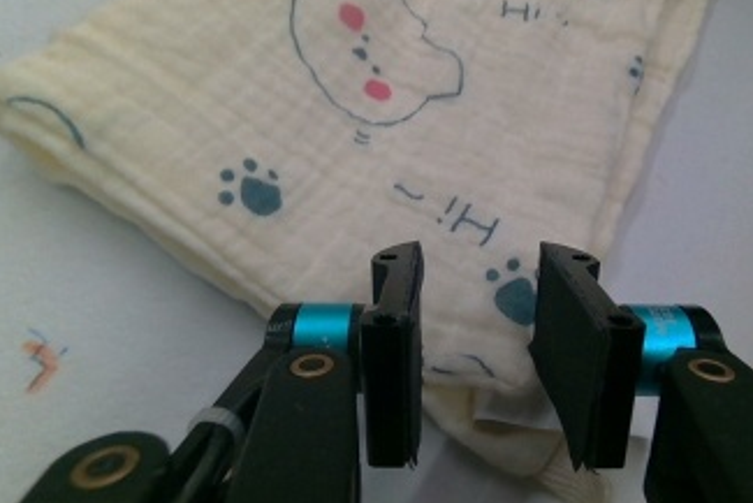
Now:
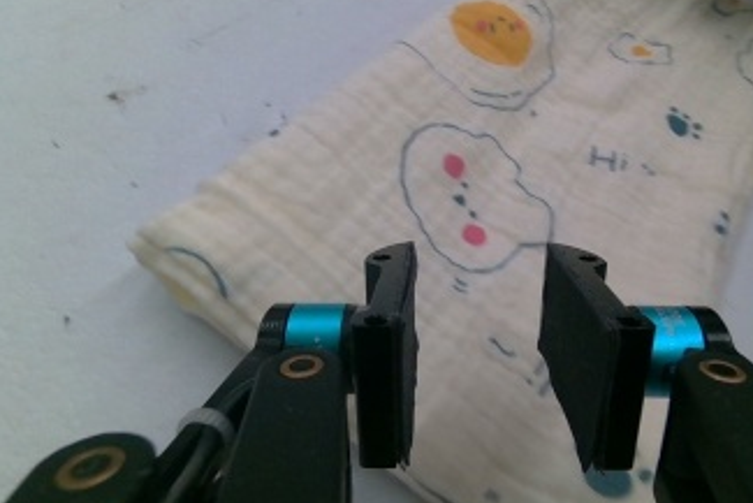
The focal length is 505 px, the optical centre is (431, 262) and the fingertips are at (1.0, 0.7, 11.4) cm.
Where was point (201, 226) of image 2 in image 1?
[48, 74]
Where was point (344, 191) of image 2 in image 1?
[222, 38]
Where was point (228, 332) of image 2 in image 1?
[97, 194]
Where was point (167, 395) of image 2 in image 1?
[35, 269]
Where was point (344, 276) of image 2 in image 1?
[225, 124]
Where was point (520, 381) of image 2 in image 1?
[428, 220]
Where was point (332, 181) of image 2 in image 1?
[207, 28]
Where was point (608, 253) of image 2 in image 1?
[523, 101]
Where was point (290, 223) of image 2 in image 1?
[159, 70]
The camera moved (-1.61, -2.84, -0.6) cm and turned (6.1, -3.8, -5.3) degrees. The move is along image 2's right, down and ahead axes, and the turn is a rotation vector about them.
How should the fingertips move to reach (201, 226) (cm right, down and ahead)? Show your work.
In image 1: (48, 74)
Lens distortion: small
With the camera's turn undone = (48, 74) rotated by (-6.1, 3.8, 5.3) degrees = (125, 110)
Parallax in y = 110 - 226 = -116 px
Pixels from centre = 110 - 262 = -152 px
Depth = (focal length · move down - pixels from centre · move ahead) / parallax = (505 · (-2.84) - (-152) · (-0.6)) / (-116) = (-1434.2 - 91.2) / (-116) = -1525.4 / (-116) = 13.2 cm
Right of the camera = (x - centre x) · depth / focal length = (201 - 431) · 13.2 / 505 = -6.0 cm
Down from the camera = (y - centre y) · depth / focal length = (226 - 262) · 13.2 / 505 = -0.9 cm
Offset = (right, down, depth) - fingertips = (-6.0, -0.9, 13.2) - (1.0, 0.7, 11.4) = (-7.0, -1.6, 1.8) cm
Would closing now pinch that exact spot? no
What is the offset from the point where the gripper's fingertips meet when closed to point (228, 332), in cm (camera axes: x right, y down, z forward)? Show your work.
In image 1: (97, 194)
Lens distortion: small
With the camera's turn undone = (97, 194) rotated by (-6.1, 3.8, 5.3) degrees = (151, 222)
Parallax in y = 222 - 332 = -110 px
Pixels from centre = 222 - 262 = -40 px
Depth = (focal length · move down - pixels from centre · move ahead) / parallax = (505 · (-2.84) - (-40) · (-0.6)) / (-110) = (-1434.2 - 24) / (-110) = -1458.2 / (-110) = 13.3 cm
Right of the camera = (x - centre x) · depth / focal length = (228 - 431) · 13.3 / 505 = -5.3 cm
Down from the camera = (y - centre y) · depth / focal length = (332 - 262) · 13.3 / 505 = 1.8 cm
Offset = (right, down, depth) - fingertips = (-5.3, 1.8, 13.3) - (1.0, 0.7, 11.4) = (-6.3, 1.1, 1.9) cm
Would closing now pinch that exact spot? no
